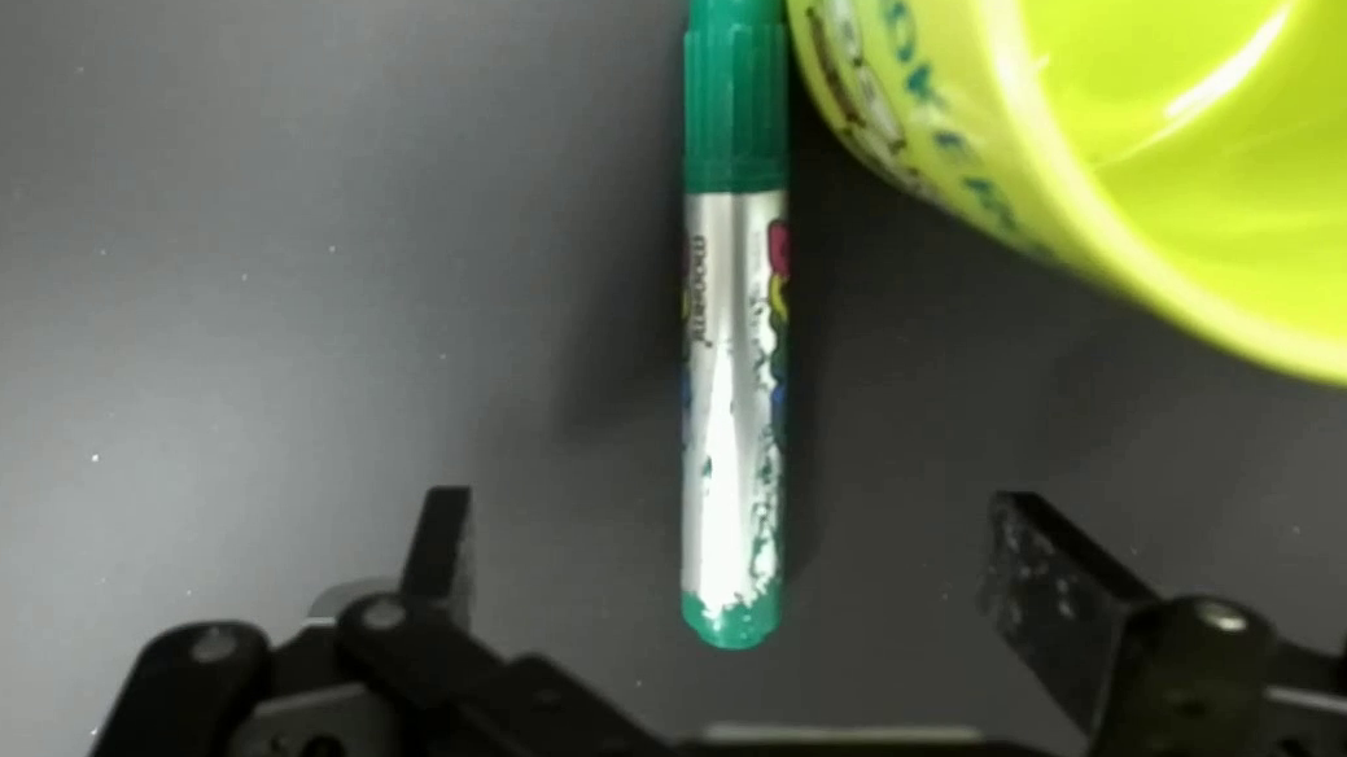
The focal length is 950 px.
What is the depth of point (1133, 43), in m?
0.149
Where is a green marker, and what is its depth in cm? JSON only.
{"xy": [731, 331], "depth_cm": 16.0}
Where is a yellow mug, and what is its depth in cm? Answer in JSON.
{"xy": [914, 110], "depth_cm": 9.6}
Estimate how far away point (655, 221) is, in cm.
17.3
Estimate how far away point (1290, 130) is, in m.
0.141
